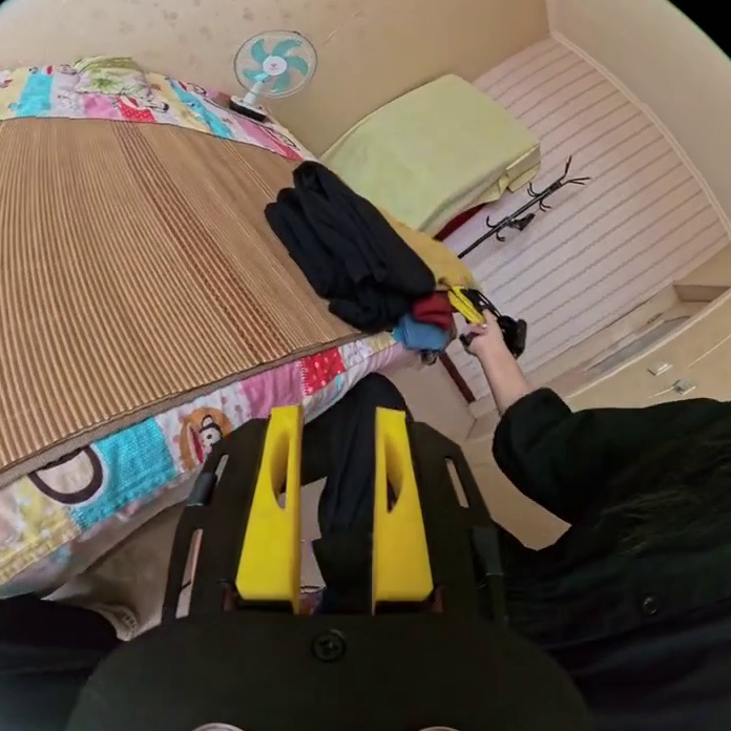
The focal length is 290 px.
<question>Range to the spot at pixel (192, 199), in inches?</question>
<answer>I'd say 19.6 inches.</answer>
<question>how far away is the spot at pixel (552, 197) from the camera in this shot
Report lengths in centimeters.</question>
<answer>The spot at pixel (552, 197) sits about 195.7 centimeters away.</answer>
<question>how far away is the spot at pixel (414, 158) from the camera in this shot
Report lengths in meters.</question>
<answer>Looks like 1.917 meters.</answer>
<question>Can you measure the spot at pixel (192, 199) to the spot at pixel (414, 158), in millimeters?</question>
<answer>roughly 1983 millimeters</answer>
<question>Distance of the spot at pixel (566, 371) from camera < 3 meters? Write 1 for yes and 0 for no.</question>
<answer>1</answer>
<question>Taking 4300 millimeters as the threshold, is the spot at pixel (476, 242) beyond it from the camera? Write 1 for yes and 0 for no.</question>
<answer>0</answer>
